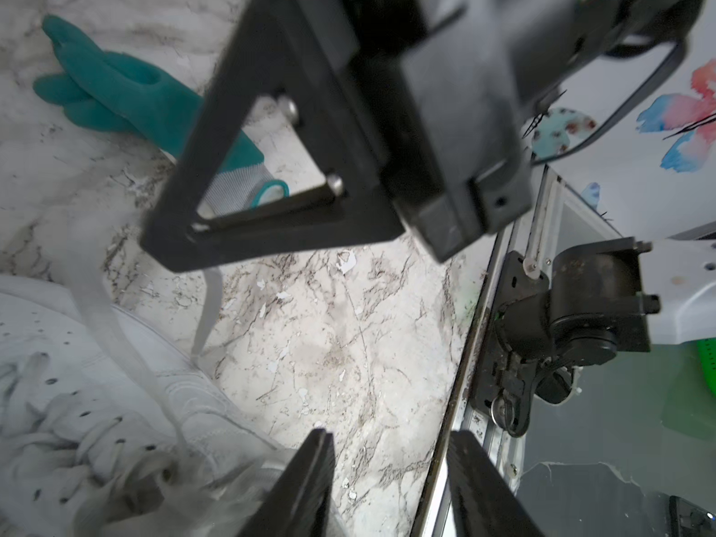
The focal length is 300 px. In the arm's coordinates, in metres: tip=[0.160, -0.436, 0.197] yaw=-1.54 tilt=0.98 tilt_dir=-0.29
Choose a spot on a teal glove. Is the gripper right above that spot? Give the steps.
Teal glove: pixel (139, 96)
Spot straight below the gripper: (295, 432)
Gap right in the image ~ -0.153 m
Gap up in the image ~ 0.219 m
Image right, in the arm's axes = (cos(yaw), sin(yaw)) = (cos(-1.54), sin(-1.54)) = (0.031, -1.000)
Image up, in the arm's axes = (-sin(yaw), cos(yaw)) = (1.000, 0.031)
Move = gap right * image right + gap up * image up = -0.153 * (0.031, -1.000) + 0.219 * (1.000, 0.031) = (0.214, 0.160) m
Target = tip + move = (0.160, -0.436) + (0.214, 0.160) = (0.374, -0.276) m
Distance to move = sqrt(0.214**2 + 0.160**2) = 0.267 m
Lined up (within 0.02 m)? 0.267 >= 0.02, so no
